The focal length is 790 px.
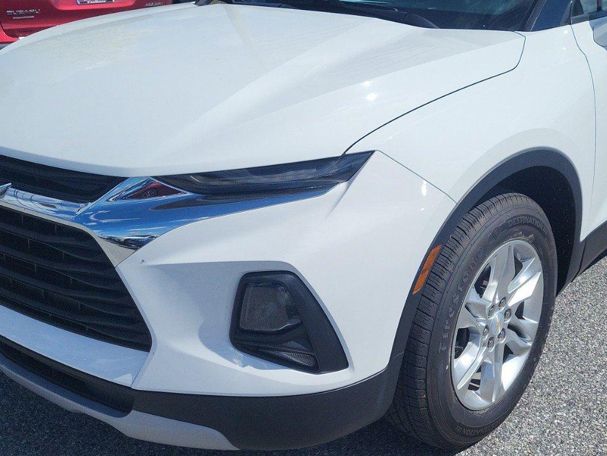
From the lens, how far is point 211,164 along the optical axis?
1830mm

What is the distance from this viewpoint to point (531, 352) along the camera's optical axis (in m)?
2.56

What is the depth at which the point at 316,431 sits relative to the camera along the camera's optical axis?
6.47 feet

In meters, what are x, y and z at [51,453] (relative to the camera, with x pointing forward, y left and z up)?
(2.46, 0.76, -0.68)

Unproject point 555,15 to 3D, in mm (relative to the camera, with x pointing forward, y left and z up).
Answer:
(2487, -818, 688)

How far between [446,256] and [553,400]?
955mm

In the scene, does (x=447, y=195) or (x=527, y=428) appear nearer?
(x=447, y=195)

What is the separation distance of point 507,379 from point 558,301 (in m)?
1.03

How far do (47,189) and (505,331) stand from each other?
1.39 m

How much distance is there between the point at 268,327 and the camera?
185 cm

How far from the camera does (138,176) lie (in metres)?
1.84

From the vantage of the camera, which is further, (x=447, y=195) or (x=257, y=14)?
(x=257, y=14)

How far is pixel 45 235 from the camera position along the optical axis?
6.44 ft

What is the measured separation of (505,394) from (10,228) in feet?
5.03

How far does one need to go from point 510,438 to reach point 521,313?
394 mm

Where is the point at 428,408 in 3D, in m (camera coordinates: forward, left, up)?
(2.15, -0.34, -0.49)

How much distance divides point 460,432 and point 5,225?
1.39 metres

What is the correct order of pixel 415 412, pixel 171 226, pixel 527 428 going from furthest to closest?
pixel 527 428, pixel 415 412, pixel 171 226

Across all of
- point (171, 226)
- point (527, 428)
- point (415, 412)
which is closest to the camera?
point (171, 226)

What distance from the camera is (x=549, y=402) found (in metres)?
2.68

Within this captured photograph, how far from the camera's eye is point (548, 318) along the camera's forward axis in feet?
8.51

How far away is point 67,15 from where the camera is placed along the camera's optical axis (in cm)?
570
